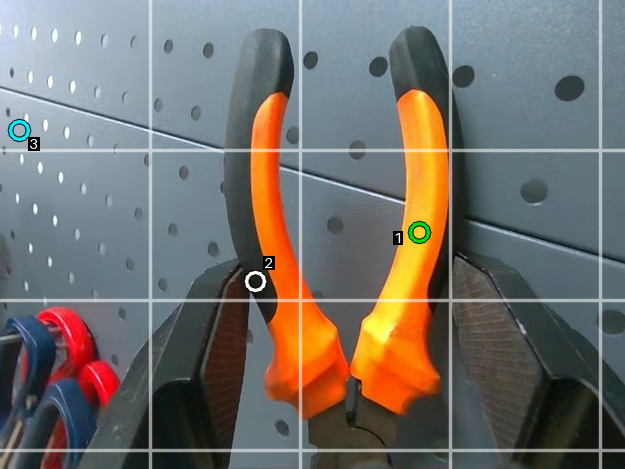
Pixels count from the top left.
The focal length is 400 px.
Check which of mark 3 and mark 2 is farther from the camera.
Mark 3
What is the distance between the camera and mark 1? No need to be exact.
90 mm
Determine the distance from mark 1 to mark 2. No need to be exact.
38 mm
